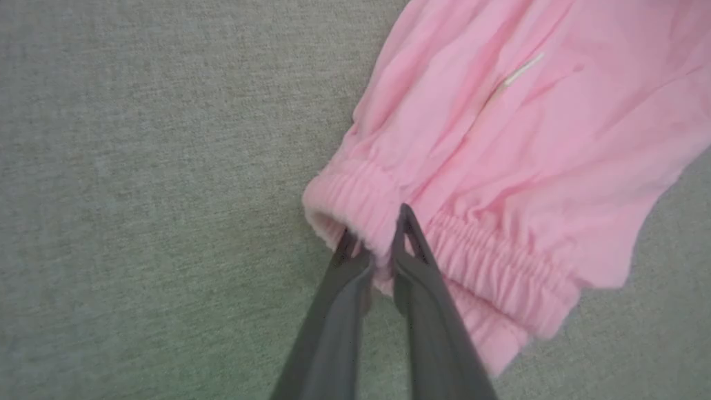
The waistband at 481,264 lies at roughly 4.7in from the camera.
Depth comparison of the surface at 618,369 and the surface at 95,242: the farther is the surface at 618,369.
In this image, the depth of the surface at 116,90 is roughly 4.7in.
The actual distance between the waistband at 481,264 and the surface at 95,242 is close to 5.1in.
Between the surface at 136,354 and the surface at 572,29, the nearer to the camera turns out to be the surface at 136,354.
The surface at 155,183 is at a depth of 4.6in.
